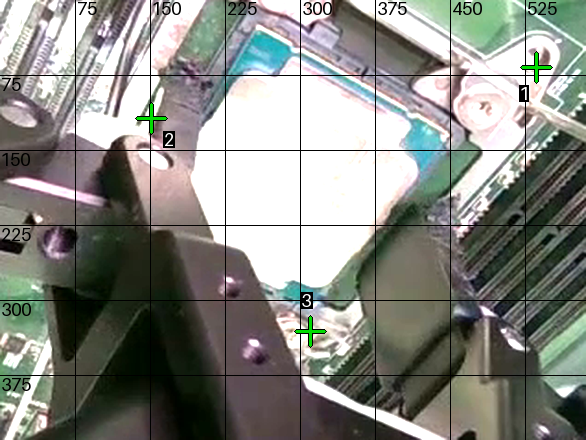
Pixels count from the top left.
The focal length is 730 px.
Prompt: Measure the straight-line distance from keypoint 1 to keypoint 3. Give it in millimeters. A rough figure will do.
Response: Roughly 79 millimeters

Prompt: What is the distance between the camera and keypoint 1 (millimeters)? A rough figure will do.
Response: Roughly 148 millimeters

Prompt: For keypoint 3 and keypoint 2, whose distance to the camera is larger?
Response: Keypoint 3

